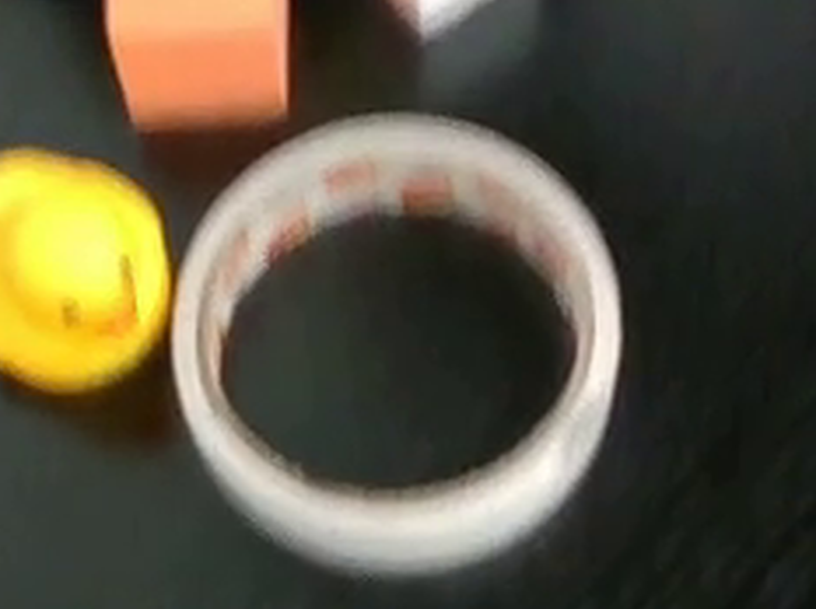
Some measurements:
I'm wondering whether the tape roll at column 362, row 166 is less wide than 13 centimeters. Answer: Yes.
